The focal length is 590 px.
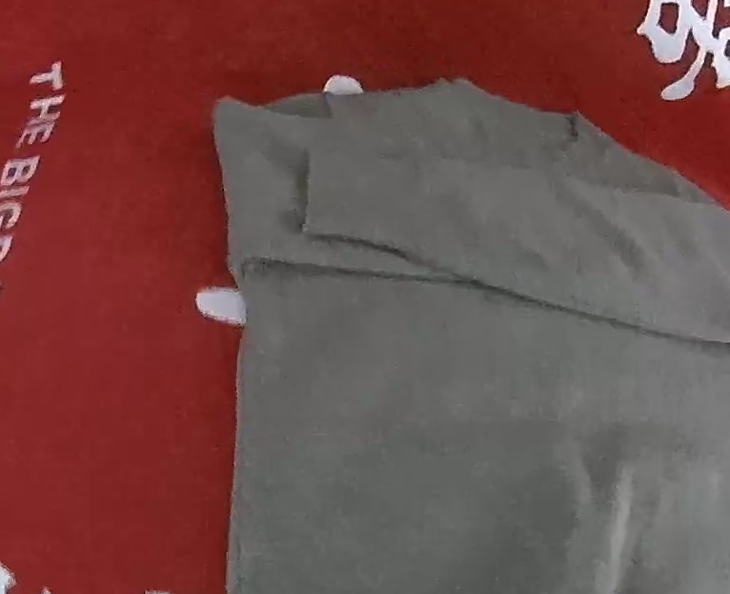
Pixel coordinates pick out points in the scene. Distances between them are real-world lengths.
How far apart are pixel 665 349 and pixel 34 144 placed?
0.53 metres

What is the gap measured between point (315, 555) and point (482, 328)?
0.18 m

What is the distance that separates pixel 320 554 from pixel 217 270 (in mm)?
193

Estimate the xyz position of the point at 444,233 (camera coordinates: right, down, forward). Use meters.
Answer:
(0.054, -0.044, 0.395)

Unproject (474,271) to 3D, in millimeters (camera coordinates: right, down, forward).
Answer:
(72, -19, 385)

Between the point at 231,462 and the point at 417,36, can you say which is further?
the point at 417,36

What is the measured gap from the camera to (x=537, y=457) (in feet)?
1.10

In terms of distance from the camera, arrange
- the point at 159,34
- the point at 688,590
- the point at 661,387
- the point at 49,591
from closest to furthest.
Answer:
the point at 49,591, the point at 688,590, the point at 661,387, the point at 159,34

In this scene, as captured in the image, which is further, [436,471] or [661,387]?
[661,387]

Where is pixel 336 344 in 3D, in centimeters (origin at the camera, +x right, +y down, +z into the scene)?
(-1.7, 2.9, 35.4)

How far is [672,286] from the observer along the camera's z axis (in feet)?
1.36

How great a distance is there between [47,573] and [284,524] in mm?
147

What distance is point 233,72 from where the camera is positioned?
1.531 feet

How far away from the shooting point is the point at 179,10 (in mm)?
419

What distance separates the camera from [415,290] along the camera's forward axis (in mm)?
382

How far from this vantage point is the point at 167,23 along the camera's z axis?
1.400ft

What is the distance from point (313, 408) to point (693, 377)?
28.6 centimetres

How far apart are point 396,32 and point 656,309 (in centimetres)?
28.7

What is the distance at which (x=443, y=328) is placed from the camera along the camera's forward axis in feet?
1.22

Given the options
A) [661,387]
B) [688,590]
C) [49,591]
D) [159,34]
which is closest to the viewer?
[49,591]

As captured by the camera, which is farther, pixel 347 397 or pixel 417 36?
pixel 417 36

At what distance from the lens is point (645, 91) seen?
48.1cm

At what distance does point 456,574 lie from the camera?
30.0cm
